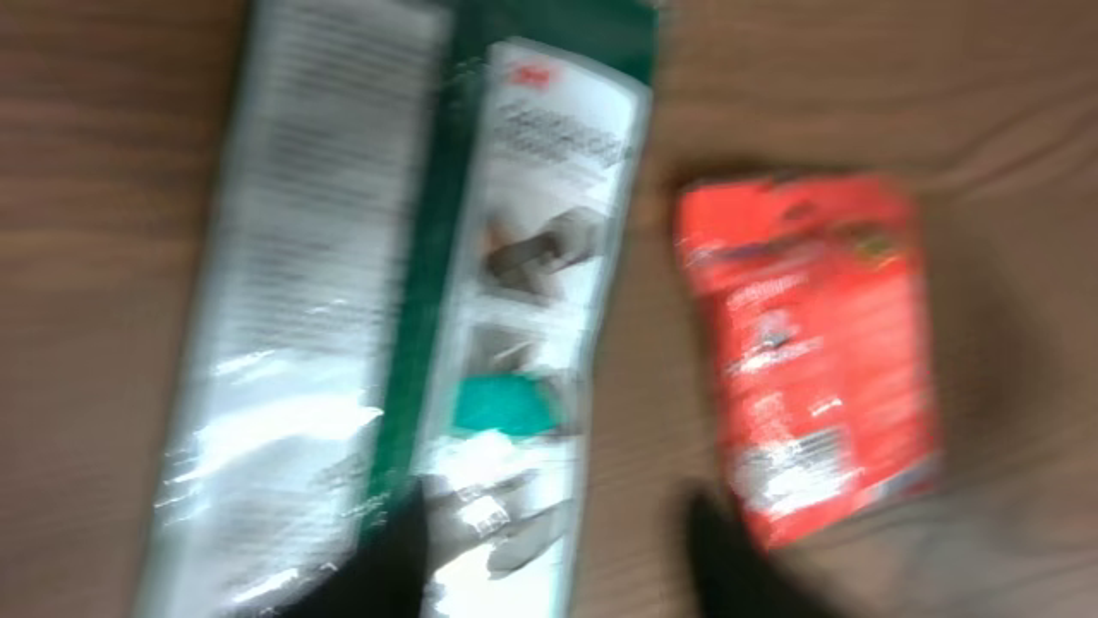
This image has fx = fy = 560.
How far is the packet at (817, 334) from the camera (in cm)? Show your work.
Real span: about 14.4 cm
Edges: (783, 180), (856, 510)
Span in the image = sqrt((856 - 783)^2 + (510 - 180)^2) = 338 px
Depth = focal length * real span / span in the image = 560 * 14.4 / 338 = 23.9 cm
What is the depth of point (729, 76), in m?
0.232
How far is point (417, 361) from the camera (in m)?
0.192
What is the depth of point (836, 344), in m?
0.225
